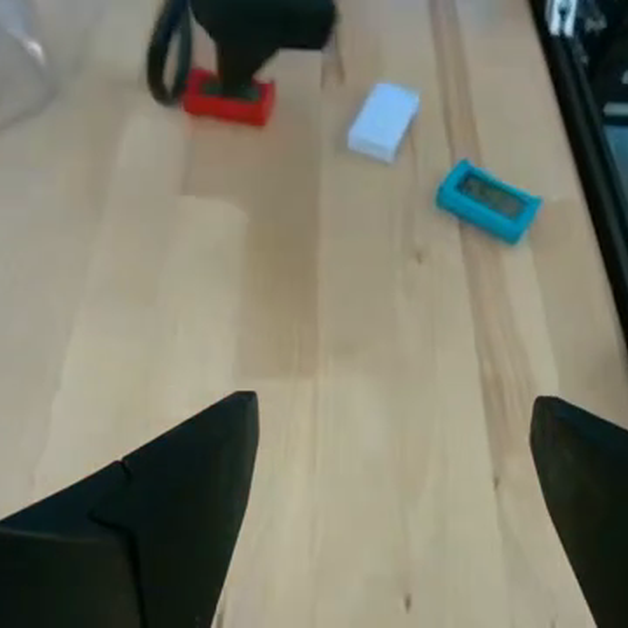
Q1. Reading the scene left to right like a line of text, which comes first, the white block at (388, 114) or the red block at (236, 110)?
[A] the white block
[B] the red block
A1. B

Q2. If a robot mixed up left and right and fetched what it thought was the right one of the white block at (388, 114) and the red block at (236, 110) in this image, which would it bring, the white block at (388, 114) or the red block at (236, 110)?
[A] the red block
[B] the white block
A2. A

